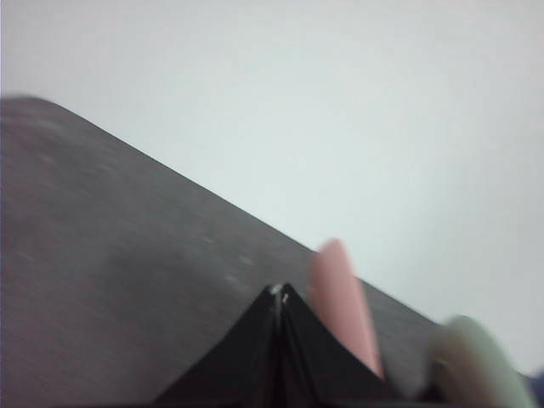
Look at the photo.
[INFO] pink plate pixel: [344, 302]
